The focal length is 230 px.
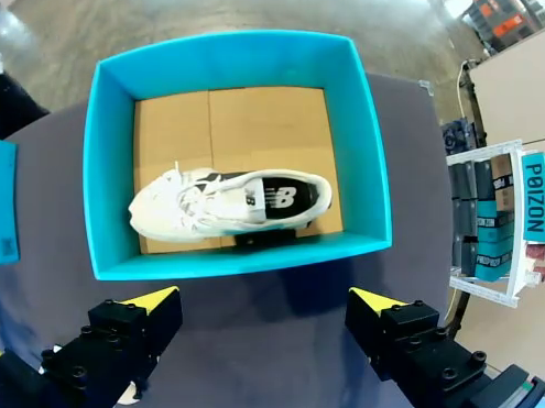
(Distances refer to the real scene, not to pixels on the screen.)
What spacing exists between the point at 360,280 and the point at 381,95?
1.271 feet

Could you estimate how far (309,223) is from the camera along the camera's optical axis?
38.7cm

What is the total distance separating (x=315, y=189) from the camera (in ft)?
0.975

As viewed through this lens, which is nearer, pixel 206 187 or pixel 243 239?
pixel 206 187

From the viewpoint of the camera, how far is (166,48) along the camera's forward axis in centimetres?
23.9

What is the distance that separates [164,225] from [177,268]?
0.228 ft

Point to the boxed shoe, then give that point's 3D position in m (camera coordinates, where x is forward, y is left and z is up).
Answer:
(228, 201), at (0.279, 0.053, 0.003)

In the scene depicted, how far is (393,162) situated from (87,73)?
184.7 cm

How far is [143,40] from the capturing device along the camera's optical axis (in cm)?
110.0

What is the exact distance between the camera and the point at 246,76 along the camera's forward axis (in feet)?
1.135

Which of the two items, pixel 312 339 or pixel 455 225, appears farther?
pixel 455 225

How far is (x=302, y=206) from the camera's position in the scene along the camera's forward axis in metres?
0.338

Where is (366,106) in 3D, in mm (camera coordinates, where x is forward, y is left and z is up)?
(272, -125, 130)

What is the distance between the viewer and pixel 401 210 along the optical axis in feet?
1.371

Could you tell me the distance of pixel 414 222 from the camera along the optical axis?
16.62 inches

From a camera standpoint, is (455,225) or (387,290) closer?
(387,290)

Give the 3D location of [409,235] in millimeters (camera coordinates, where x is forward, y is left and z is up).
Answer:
(419, -284, -65)

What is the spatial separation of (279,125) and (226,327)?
369 millimetres
